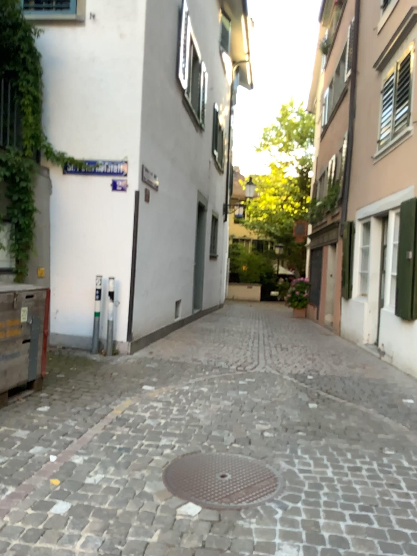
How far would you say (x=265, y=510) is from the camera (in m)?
2.36

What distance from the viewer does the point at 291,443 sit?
328 cm

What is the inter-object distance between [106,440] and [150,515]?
3.20ft

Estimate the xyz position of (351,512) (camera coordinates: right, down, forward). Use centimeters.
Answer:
(74, 124, 236)

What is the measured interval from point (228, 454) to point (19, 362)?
1.96 m

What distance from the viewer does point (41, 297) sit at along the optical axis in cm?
403

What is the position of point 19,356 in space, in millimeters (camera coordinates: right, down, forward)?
(-1587, 711, 3865)

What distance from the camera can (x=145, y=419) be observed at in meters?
3.61

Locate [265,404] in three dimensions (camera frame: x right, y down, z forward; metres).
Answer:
(0.52, 1.21, 4.18)

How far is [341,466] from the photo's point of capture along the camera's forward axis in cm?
291

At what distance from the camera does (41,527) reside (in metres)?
2.11

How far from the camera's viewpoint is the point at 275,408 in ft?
13.3

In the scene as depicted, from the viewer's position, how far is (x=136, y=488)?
2512mm

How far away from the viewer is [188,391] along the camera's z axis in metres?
4.49

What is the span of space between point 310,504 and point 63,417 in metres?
2.01
